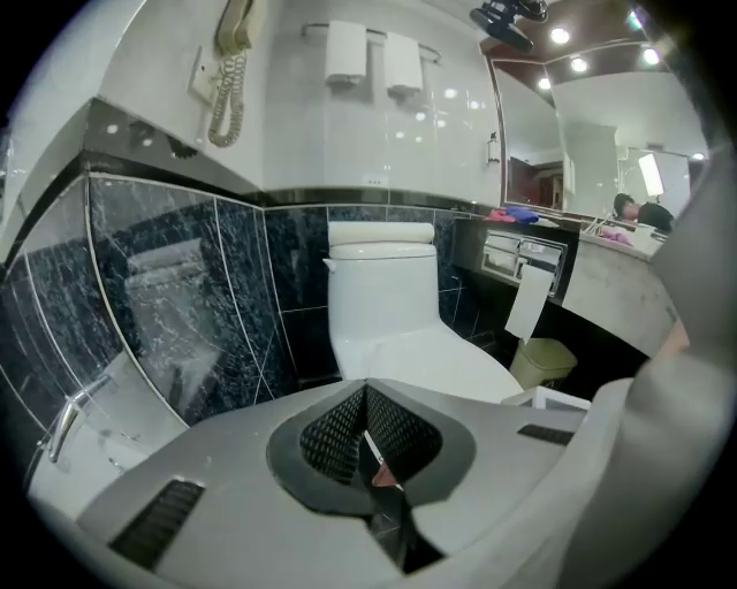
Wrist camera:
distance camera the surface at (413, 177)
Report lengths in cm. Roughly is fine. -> Roughly 62 centimeters
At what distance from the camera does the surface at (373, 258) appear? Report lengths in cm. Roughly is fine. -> Roughly 49 centimeters
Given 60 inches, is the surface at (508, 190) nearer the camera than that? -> Yes
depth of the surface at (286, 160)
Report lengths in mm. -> Roughly 479 millimeters
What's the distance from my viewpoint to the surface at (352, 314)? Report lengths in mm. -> Roughly 545 millimeters
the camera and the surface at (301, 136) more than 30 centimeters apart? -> Yes
